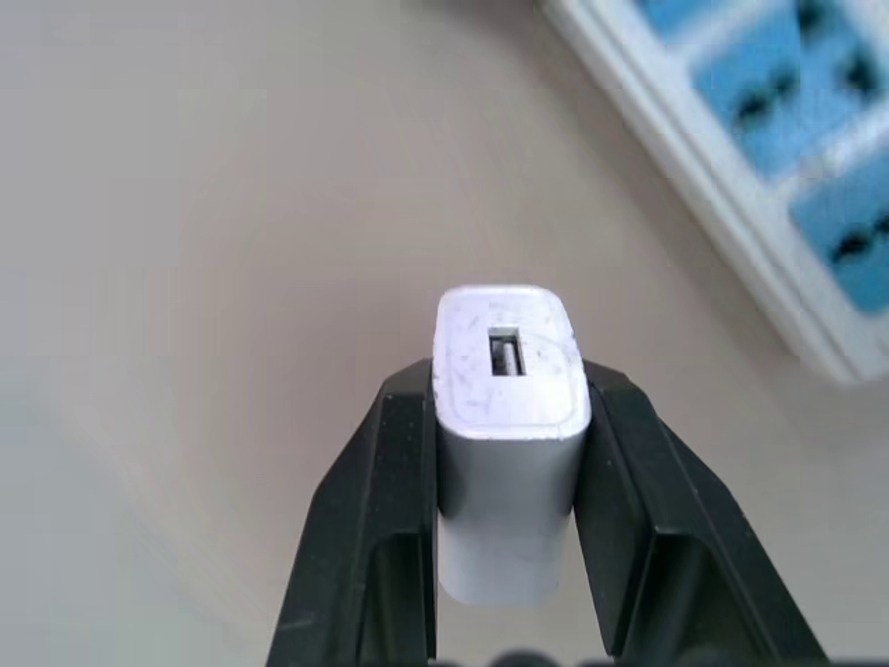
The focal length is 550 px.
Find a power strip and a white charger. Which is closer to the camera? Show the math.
Power strip: pixel (754, 100), depth ≈ 12.4 cm
White charger: pixel (510, 389), depth ≈ 8.0 cm
Comparison: 8.0 < 12.4
Answer: white charger
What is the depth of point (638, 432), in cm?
7.3
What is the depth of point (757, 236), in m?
0.131
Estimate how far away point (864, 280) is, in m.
0.127
